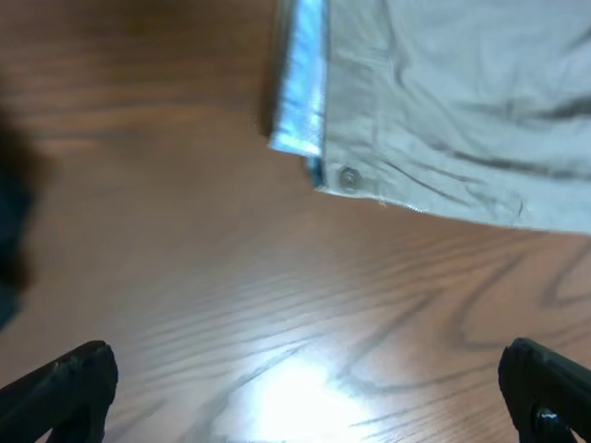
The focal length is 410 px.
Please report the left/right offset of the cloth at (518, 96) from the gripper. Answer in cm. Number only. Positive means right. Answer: +17.6
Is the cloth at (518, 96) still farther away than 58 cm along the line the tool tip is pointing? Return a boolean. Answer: False
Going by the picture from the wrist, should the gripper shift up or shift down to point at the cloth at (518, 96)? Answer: up
